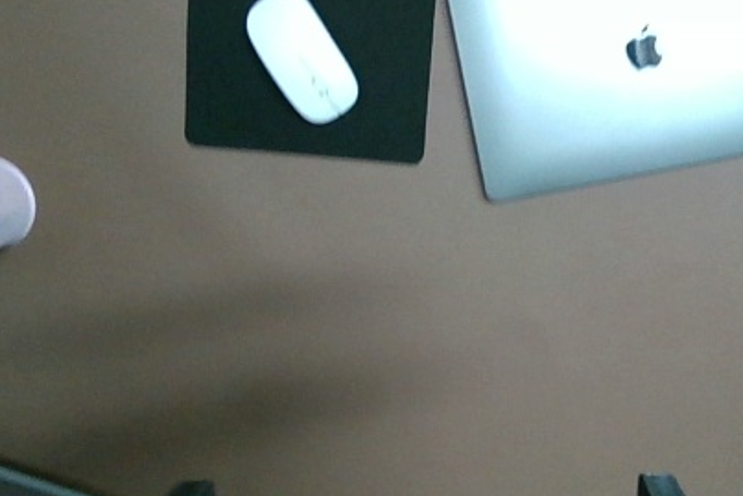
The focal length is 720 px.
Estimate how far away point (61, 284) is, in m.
0.638
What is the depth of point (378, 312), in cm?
64.5
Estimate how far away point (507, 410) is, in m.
0.663
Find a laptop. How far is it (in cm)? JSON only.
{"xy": [648, 41], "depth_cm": 60.1}
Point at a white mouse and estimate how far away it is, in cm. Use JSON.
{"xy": [299, 54], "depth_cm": 58.4}
